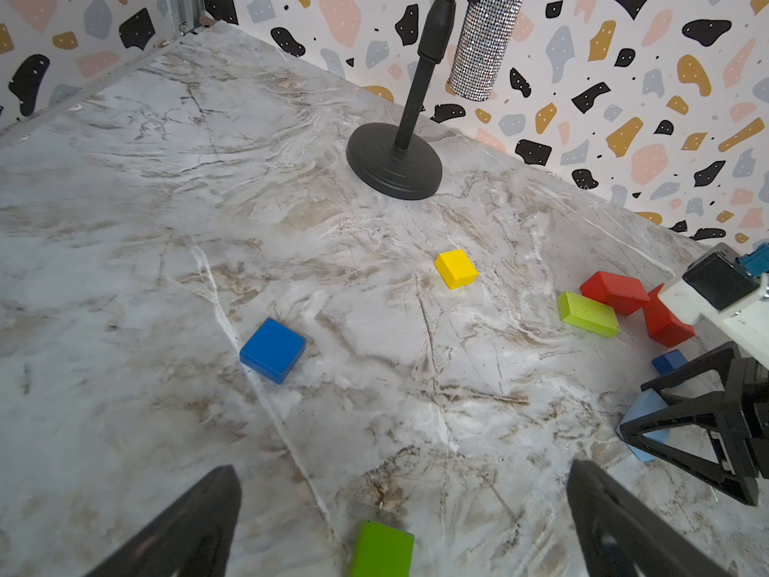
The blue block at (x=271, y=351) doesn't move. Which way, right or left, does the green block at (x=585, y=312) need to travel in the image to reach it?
Left.
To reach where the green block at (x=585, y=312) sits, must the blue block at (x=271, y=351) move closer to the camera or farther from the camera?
Farther.
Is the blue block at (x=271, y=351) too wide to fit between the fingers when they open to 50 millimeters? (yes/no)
No.
